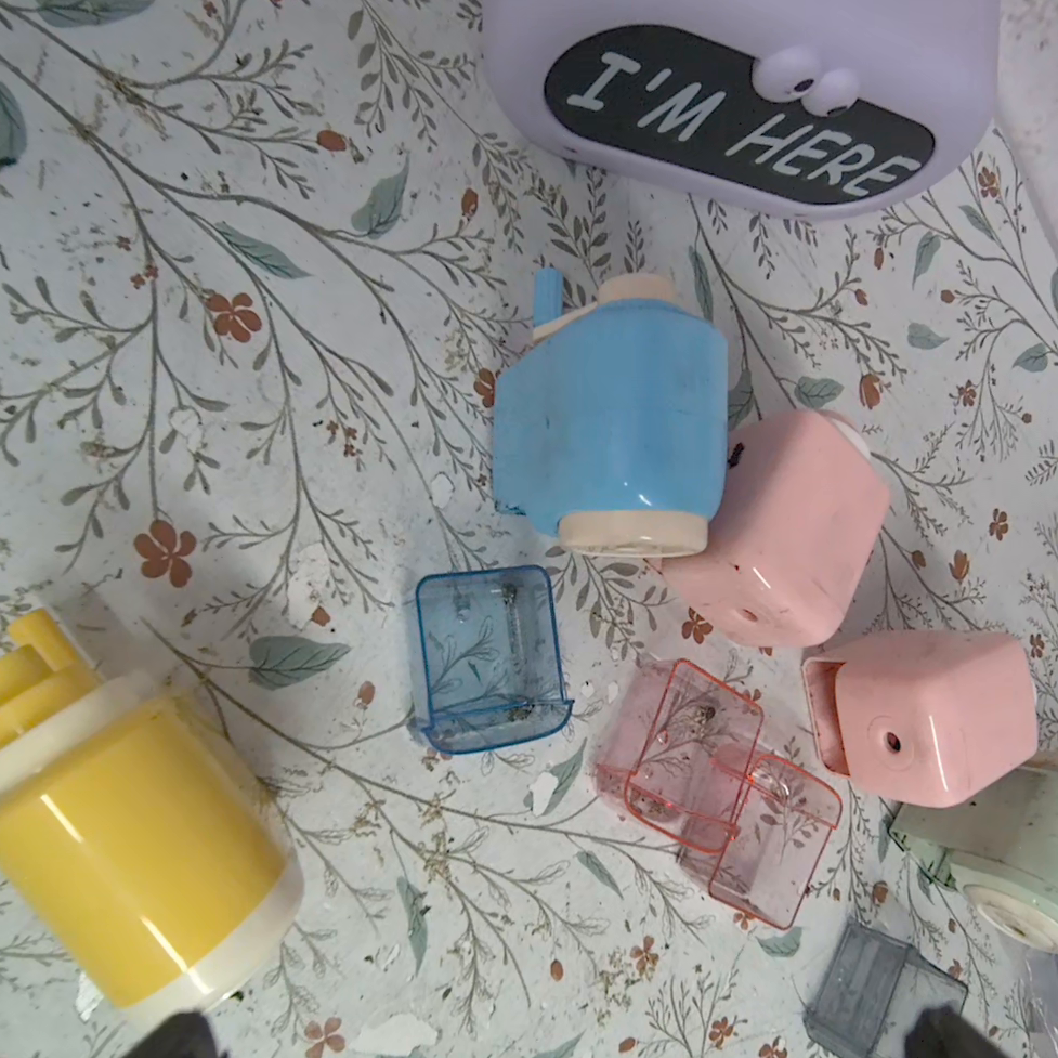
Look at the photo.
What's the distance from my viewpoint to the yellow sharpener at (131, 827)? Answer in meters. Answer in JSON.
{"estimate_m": 0.158}
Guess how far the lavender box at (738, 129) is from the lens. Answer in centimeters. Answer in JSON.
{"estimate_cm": 26.3}
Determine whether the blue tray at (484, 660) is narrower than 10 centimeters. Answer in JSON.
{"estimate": true}
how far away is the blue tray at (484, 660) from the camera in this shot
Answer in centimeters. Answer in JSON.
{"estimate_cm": 27.9}
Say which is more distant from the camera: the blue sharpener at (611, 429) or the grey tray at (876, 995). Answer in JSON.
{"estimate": "grey tray"}
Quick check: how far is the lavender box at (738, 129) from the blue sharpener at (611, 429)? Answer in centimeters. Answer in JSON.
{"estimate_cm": 13.5}
